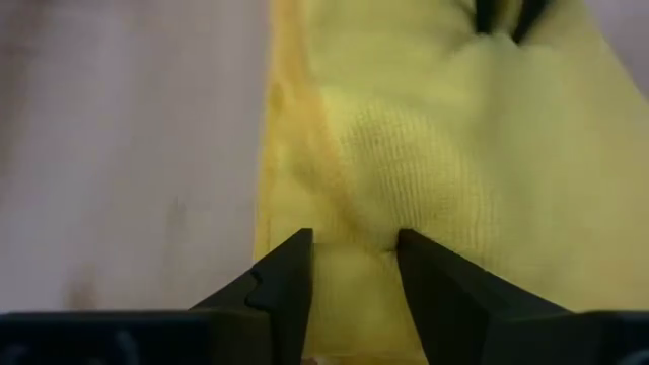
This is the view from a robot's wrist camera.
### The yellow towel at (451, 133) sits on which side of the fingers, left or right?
right

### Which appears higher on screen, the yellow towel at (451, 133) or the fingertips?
the yellow towel at (451, 133)

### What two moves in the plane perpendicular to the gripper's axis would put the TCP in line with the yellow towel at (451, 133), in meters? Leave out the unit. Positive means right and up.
(0.035, 0.033)

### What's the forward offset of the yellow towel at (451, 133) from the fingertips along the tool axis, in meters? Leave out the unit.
0.021

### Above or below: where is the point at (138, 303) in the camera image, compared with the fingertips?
below

